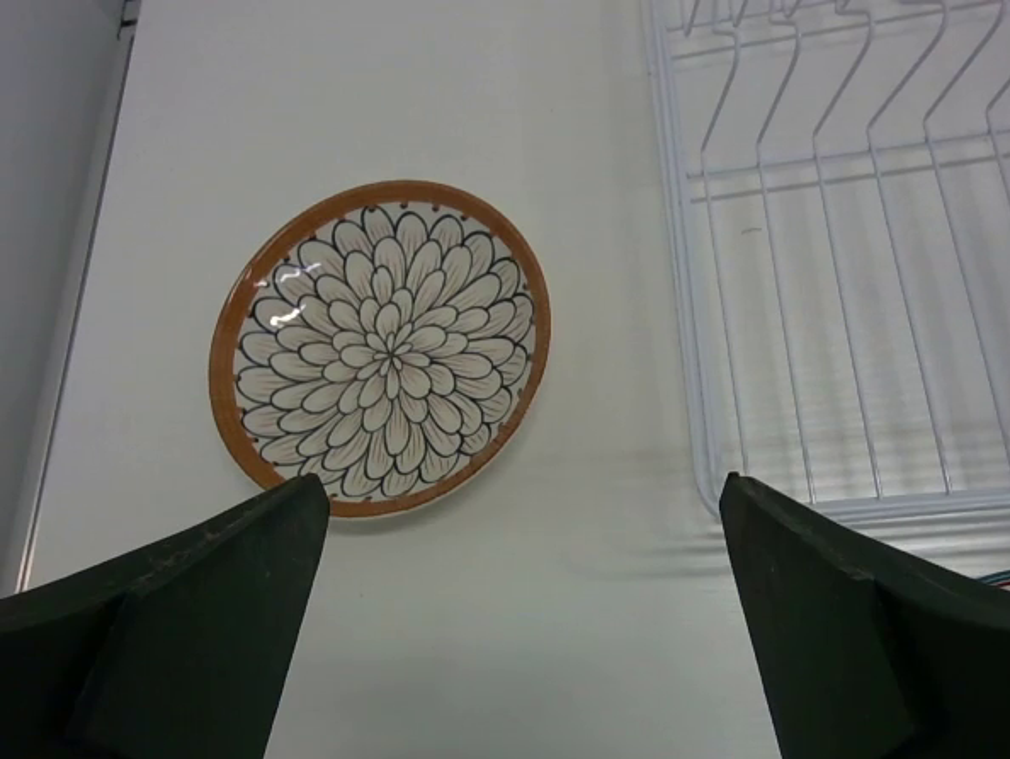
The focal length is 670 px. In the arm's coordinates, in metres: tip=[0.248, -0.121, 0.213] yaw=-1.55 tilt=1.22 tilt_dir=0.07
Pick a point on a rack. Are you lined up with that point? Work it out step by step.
Rack: pixel (874, 162)
Spot straight below the gripper: (598, 581)
Error right in the image ~ 0.171 m
Error up in the image ~ 0.229 m
Image right, in the arm's axes = (cos(yaw), sin(yaw)) = (cos(-1.55), sin(-1.55)) = (0.021, -1.000)
Image up, in the arm's axes = (-sin(yaw), cos(yaw)) = (1.000, 0.021)
Move = error right * image right + error up * image up = 0.171 * (0.021, -1.000) + 0.229 * (1.000, 0.021) = (0.233, -0.166) m
New position = tip + move = (0.248, -0.121) + (0.233, -0.166) = (0.481, -0.287) m
Length of the move = sqrt(0.233**2 + (-0.166)**2) = 0.286 m
Lined up (within 0.02 m)? 0.286 >= 0.02, so no
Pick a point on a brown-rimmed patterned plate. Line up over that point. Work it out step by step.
Brown-rimmed patterned plate: pixel (380, 344)
Spot straight below the gripper: (598, 581)
Error right in the image ~ -0.126 m
Error up in the image ~ 0.142 m
Image right, in the arm's axes = (cos(yaw), sin(yaw)) = (cos(-1.55), sin(-1.55)) = (0.021, -1.000)
Image up, in the arm's axes = (-sin(yaw), cos(yaw)) = (1.000, 0.021)
Move = error right * image right + error up * image up = -0.126 * (0.021, -1.000) + 0.142 * (1.000, 0.021) = (0.139, 0.129) m
New position = tip + move = (0.248, -0.121) + (0.139, 0.129) = (0.387, 0.008) m
Length of the move = sqrt(0.139**2 + 0.129**2) = 0.190 m
Lined up before moving (within 0.02 m)? 0.190 >= 0.02, so no
